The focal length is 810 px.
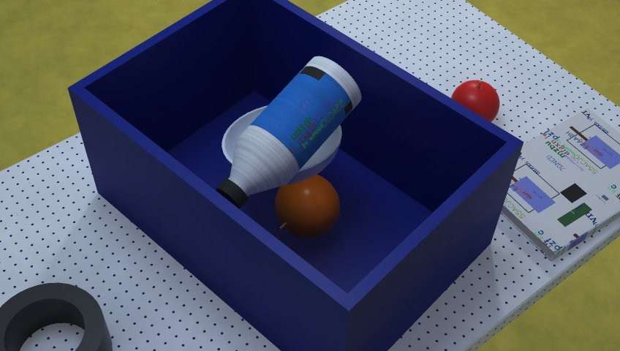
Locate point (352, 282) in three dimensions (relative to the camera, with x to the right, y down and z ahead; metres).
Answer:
(0.046, 0.116, 0.873)

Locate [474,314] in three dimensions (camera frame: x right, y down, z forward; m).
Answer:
(0.174, 0.147, 0.854)

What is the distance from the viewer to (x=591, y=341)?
68.35 inches

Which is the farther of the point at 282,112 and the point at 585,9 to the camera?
the point at 585,9

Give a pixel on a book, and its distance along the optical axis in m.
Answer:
(566, 184), 0.951 m

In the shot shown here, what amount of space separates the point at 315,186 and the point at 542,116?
0.357 metres

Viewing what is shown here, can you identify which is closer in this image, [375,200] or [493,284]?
[493,284]

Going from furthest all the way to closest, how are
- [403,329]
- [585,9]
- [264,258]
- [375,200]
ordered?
[585,9], [375,200], [403,329], [264,258]

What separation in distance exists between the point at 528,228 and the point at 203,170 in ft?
1.265

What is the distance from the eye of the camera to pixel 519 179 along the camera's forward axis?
3.132 feet

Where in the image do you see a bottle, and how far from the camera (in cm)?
(290, 129), 77.2 cm

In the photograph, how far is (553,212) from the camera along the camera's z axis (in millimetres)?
924

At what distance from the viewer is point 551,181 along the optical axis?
95.4 cm

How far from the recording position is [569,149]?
98.8cm

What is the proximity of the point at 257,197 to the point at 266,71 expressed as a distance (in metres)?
0.172

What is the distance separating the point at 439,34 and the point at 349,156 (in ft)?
0.894

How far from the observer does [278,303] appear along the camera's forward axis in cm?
75.3

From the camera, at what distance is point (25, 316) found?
0.803m

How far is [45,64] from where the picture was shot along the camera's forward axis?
227.2cm
